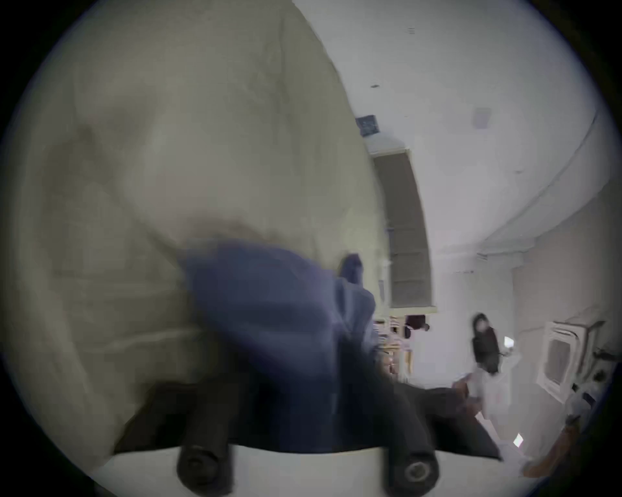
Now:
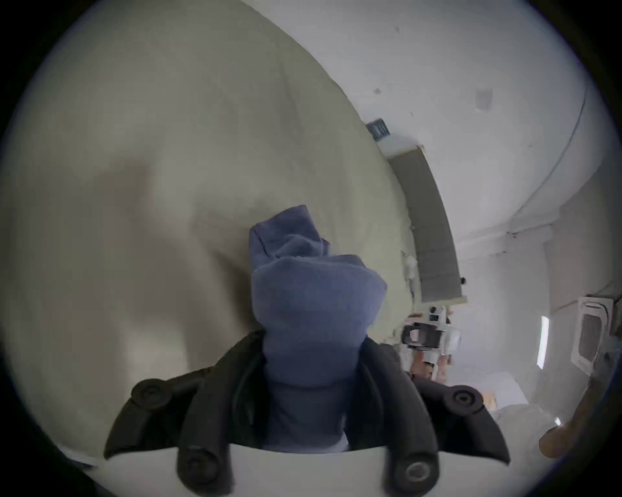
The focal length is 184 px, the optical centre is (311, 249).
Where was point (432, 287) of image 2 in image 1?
[402, 292]
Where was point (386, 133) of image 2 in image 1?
[375, 131]
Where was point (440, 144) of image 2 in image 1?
[428, 154]
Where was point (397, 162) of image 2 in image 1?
[382, 162]
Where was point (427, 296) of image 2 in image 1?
[397, 301]
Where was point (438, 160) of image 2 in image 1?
[423, 170]
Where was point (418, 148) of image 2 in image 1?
[405, 152]
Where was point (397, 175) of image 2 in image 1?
[380, 175]
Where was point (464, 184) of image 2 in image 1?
[445, 200]
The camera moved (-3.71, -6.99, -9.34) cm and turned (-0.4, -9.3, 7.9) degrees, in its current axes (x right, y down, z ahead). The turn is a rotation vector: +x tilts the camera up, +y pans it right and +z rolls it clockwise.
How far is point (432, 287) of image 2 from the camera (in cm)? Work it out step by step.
Match in image 1: (402, 292)
Lens distortion: too large to triangulate
Estimated depth ~ 98.5 cm
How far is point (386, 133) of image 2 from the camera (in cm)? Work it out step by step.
Match in image 1: (375, 131)
Lens distortion: too large to triangulate
Estimated depth ~ 111.3 cm
